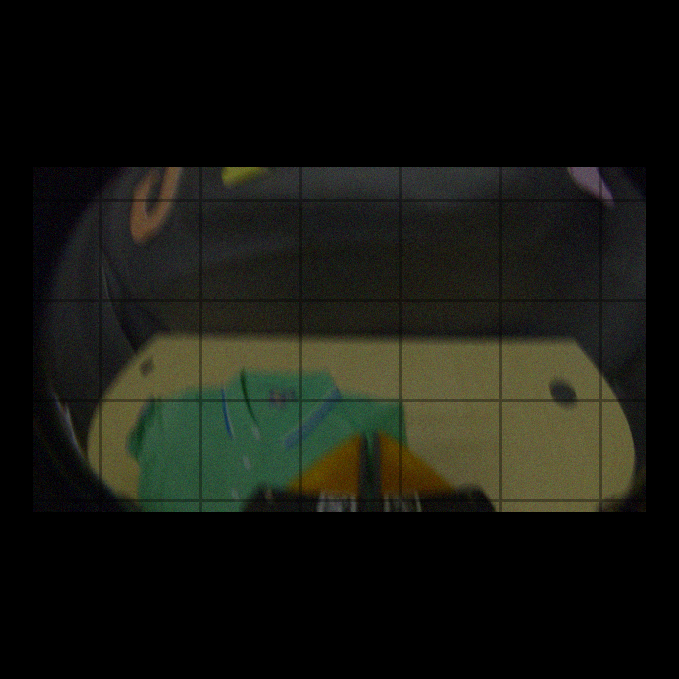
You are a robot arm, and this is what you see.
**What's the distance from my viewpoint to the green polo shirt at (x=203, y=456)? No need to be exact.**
Approximately 0.19 meters.

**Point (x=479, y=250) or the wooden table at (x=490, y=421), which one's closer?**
The wooden table at (x=490, y=421).

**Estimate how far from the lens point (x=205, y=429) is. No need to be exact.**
Approximately 0.23 meters.

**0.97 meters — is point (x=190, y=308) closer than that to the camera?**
Yes.

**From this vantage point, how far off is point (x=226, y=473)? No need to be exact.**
Approximately 0.18 meters.

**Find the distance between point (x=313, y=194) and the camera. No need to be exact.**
Approximately 0.23 meters.

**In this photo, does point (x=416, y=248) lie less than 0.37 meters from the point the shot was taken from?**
Yes.

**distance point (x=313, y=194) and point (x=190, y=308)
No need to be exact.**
Approximately 0.40 meters.

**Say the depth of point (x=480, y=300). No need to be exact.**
Approximately 0.28 meters.

